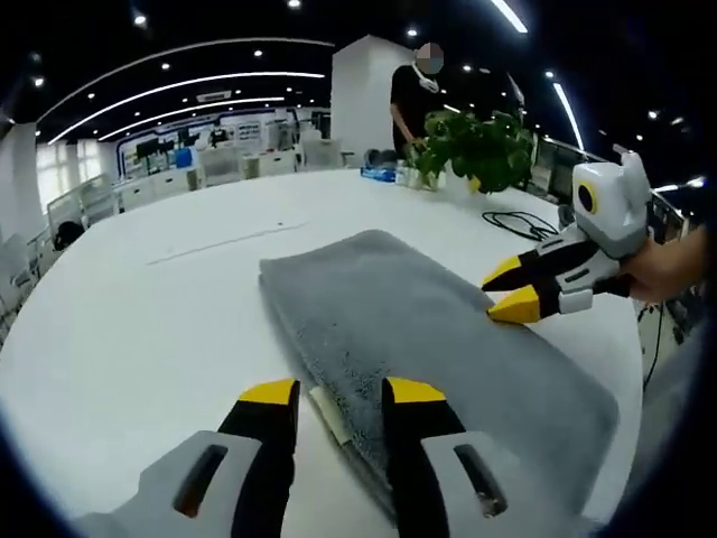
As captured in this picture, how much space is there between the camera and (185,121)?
4.127m

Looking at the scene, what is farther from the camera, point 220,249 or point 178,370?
point 220,249

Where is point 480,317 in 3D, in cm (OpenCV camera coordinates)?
(11.1, 3.9, 18.2)

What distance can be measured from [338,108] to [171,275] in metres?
3.913

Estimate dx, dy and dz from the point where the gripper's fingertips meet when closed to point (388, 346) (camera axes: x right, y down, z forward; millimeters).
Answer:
(28, 0, 32)

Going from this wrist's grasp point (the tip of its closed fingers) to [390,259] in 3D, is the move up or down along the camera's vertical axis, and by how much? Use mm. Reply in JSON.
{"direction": "up", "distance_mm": 65}

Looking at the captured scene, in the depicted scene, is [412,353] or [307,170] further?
[307,170]

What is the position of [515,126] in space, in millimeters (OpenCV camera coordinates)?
(479, -426, 466)

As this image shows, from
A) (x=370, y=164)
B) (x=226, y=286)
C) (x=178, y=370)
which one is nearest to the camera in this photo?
(x=178, y=370)

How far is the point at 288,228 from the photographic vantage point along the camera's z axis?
38.4 centimetres

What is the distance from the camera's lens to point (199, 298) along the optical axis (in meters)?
0.215

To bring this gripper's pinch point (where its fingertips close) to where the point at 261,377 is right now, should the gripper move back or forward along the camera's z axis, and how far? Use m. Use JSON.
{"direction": "forward", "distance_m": 0.023}

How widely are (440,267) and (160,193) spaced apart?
2.644 metres

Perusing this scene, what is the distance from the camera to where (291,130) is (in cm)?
293.1

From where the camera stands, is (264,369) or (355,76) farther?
(355,76)

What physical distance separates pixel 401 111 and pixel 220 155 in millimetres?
1925

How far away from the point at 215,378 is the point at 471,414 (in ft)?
0.566

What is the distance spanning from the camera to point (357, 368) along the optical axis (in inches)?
5.47

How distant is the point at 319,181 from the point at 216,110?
6.254 meters

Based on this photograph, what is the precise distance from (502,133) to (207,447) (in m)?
0.730

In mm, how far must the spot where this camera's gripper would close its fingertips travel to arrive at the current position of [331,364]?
20

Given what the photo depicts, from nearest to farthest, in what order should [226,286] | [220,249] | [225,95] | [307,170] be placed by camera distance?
[226,286], [220,249], [307,170], [225,95]

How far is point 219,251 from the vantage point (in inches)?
12.09

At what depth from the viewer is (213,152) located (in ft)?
6.599

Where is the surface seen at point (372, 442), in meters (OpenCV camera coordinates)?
(0.011, 0.091, 0.103)

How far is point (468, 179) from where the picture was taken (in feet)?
1.834

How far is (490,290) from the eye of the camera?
211 mm
